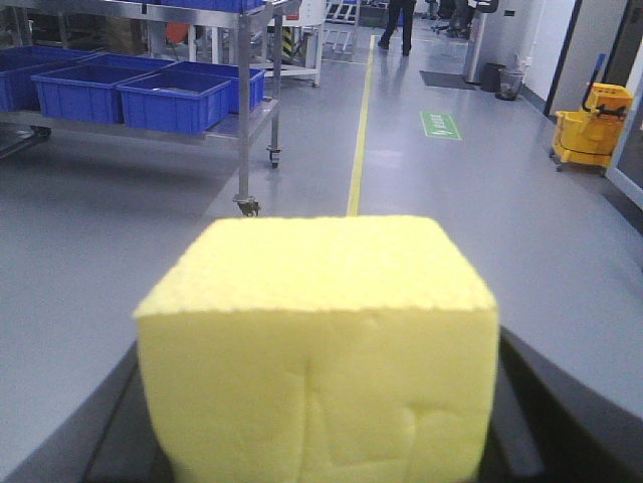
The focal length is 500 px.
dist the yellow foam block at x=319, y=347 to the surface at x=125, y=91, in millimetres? 2151 mm
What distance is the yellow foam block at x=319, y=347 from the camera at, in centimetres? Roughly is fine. 7 cm
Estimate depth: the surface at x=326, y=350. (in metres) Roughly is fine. 0.07 m
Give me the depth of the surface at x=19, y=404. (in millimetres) 1282 mm
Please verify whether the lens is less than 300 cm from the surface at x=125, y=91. Yes
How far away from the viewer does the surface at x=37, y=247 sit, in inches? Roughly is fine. 76 in
